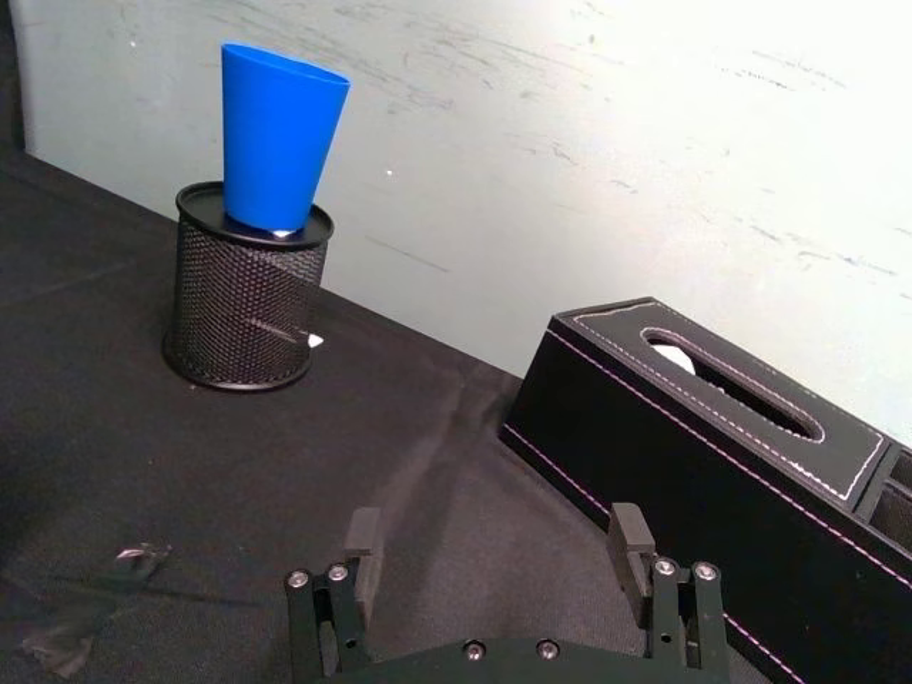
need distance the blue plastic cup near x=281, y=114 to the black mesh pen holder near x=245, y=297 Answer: 9.4 centimetres.
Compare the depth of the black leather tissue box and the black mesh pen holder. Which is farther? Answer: The black mesh pen holder.
